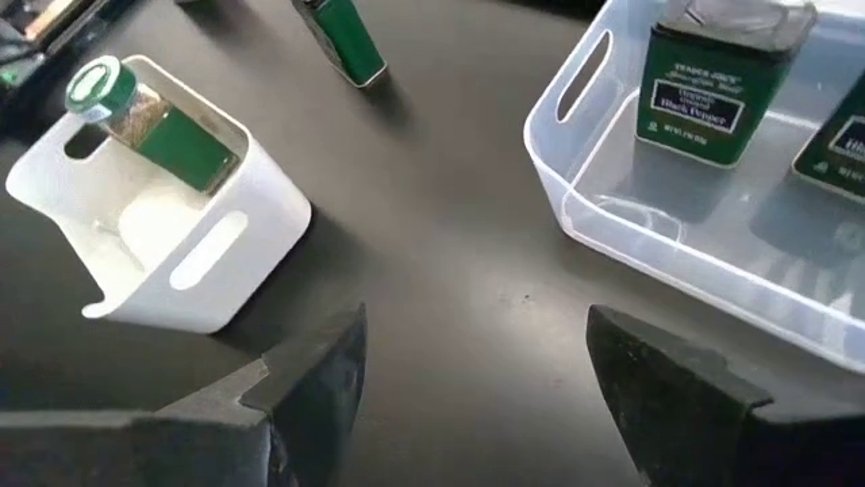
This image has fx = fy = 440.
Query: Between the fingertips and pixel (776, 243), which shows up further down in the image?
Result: the fingertips
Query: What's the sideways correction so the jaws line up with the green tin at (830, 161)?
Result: right: 18.1 cm
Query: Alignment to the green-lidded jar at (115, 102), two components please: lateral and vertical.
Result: left: 21.5 cm / up: 4.4 cm
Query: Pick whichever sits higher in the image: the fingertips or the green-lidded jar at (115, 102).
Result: the green-lidded jar at (115, 102)
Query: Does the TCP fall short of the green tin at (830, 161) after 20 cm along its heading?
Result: no
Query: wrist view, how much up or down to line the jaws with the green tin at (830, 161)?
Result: up: 1.9 cm
